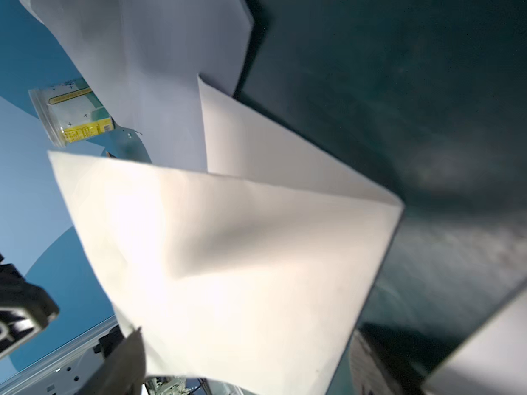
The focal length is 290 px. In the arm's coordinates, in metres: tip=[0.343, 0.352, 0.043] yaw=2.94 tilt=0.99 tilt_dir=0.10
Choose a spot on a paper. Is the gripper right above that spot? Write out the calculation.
Paper: at (279, 287)
Where the gripper would land: (291, 315)
Error right in the picture ≈ -0.007 m
Error up in the picture ≈ 0.010 m
Picture right, in the arm's axes = (cos(yaw), sin(yaw)) = (cos(2.94), sin(2.94)) = (-0.980, 0.200)
Picture up, in the arm's axes = (-sin(yaw), cos(yaw)) = (-0.200, -0.980)
Move = error right × picture right + error up × picture up = -0.007 × (-0.980, 0.200) + 0.010 × (-0.200, -0.980) = (0.005, -0.011) m
Target = tip + move = (0.343, 0.352) + (0.005, -0.011) = (0.348, 0.341) m
Distance to move = √(0.005² + (-0.011)²) = 0.012 m
Lined up (within 0.02 m)? 0.012 < 0.02, so yes
